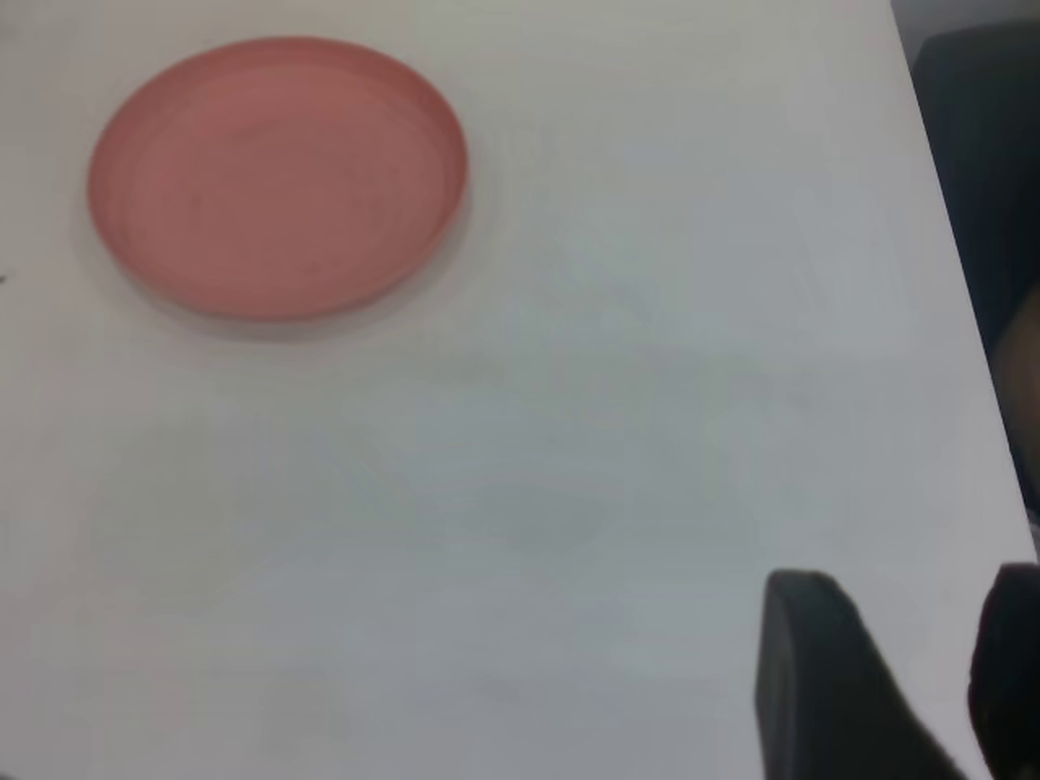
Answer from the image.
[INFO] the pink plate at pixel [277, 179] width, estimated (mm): 204
